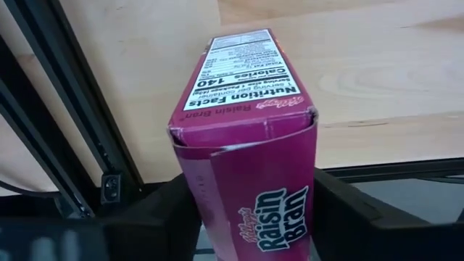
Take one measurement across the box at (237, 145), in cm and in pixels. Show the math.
True size ≈ 4.3 cm
Endpoints: (173, 145), (315, 145)
Size in pixels = 315 − 173 = 142 px
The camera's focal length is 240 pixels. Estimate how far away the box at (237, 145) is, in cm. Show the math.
Distance = focal length × true size / size in pixels = 240 × 4.3 / 142 = 7.3 cm
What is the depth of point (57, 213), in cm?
27.5
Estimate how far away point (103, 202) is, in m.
0.211
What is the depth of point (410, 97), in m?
0.201
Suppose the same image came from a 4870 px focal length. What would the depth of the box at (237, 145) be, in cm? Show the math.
Distance = focal length × true size / size in pixels = 4870 × 4.3 / 142 = 147.5 cm
